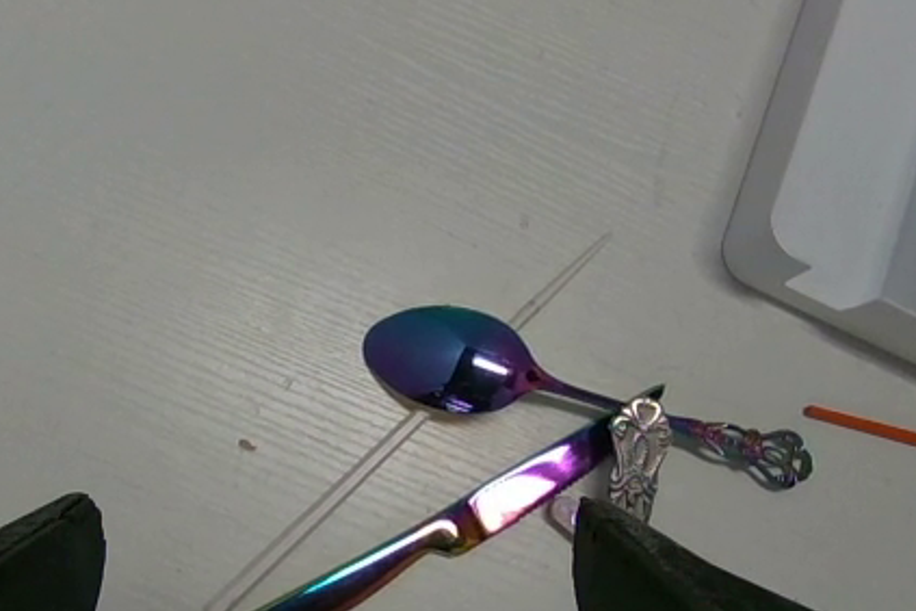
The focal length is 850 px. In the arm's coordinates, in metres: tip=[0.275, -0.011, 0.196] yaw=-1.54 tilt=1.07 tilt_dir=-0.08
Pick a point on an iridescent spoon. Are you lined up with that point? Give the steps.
Iridescent spoon: pixel (451, 358)
Where the gripper would land if it went straight down: (260, 544)
Error right in the image ≈ 0.073 m
Error up in the image ≈ 0.074 m
Image right, in the arm's axes = (cos(yaw), sin(yaw)) = (cos(-1.54), sin(-1.54)) = (0.031, -1.000)
Image up, in the arm's axes = (-sin(yaw), cos(yaw)) = (1.000, 0.031)
Move = error right × image right + error up × image up = 0.073 × (0.031, -1.000) + 0.074 × (1.000, 0.031) = (0.076, -0.071) m
New position = tip + move = (0.275, -0.011) + (0.076, -0.071) = (0.351, -0.082) m
Distance to move = √(0.076² + (-0.071)²) = 0.104 m
Lined up (within 0.02 m)? 0.104 ≥ 0.02, so no
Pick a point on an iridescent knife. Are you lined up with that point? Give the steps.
Iridescent knife: pixel (527, 486)
Where the gripper would land if it went straight down: (260, 544)
Error right in the image ≈ 0.108 m
Error up in the image ≈ 0.025 m
Image right, in the arm's axes = (cos(yaw), sin(yaw)) = (cos(-1.54), sin(-1.54)) = (0.031, -1.000)
Image up, in the arm's axes = (-sin(yaw), cos(yaw)) = (1.000, 0.031)
Move = error right × image right + error up × image up = 0.108 × (0.031, -1.000) + 0.025 × (1.000, 0.031) = (0.028, -0.107) m
New position = tip + move = (0.275, -0.011) + (0.028, -0.107) = (0.303, -0.118) m
Distance to move = √(0.028² + (-0.107)²) = 0.111 m
Lined up (within 0.02 m)? 0.111 ≥ 0.02, so no
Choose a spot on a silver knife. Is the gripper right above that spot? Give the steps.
Silver knife: pixel (637, 427)
Where the gripper would land if it went straight down: (260, 544)
Error right in the image ≈ 0.155 m
Error up in the image ≈ 0.049 m
Image right, in the arm's axes = (cos(yaw), sin(yaw)) = (cos(-1.54), sin(-1.54)) = (0.031, -1.000)
Image up, in the arm's axes = (-sin(yaw), cos(yaw)) = (1.000, 0.031)
Move = error right × image right + error up × image up = 0.155 × (0.031, -1.000) + 0.049 × (1.000, 0.031) = (0.054, -0.153) m
New position = tip + move = (0.275, -0.011) + (0.054, -0.153) = (0.329, -0.164) m
Distance to move = √(0.054² + (-0.153)²) = 0.162 m
Lined up (within 0.02 m)? 0.162 ≥ 0.02, so no
